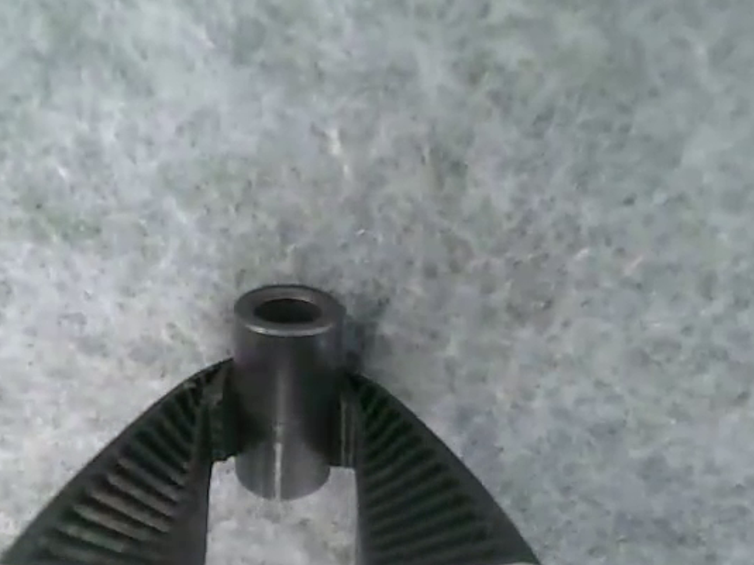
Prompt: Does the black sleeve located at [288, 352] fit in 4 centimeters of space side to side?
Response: Yes.

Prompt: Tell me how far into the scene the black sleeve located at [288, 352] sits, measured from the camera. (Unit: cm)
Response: Seen from the camera, the black sleeve located at [288, 352] lies at a depth of 10.5 centimeters.

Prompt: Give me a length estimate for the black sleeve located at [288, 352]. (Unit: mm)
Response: Judging from the image, the black sleeve located at [288, 352] is about 39 millimeters long.

